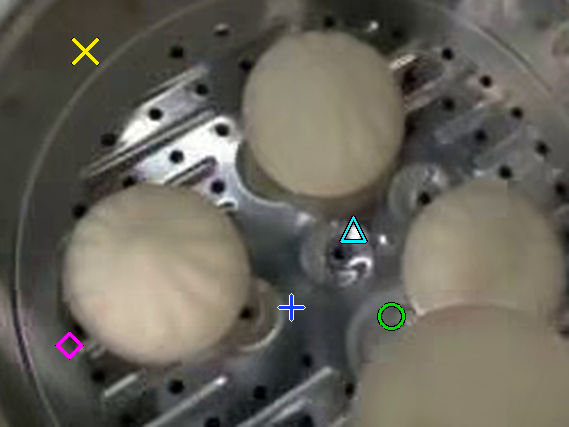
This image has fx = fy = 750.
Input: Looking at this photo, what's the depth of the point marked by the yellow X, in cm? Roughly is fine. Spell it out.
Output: Thirty-seven centimetres
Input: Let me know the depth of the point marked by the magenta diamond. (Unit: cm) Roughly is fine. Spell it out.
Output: Thirty-five centimetres
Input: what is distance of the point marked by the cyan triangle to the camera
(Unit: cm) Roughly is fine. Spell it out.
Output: Thirty-six centimetres
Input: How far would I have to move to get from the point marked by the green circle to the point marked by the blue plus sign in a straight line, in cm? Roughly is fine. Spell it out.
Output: Five centimetres
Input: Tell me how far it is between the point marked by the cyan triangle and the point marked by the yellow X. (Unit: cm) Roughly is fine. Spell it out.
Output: Fourteen centimetres
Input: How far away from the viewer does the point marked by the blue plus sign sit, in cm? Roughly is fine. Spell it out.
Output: Thirty-six centimetres
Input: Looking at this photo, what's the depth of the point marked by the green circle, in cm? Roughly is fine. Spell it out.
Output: Thirty-five centimetres
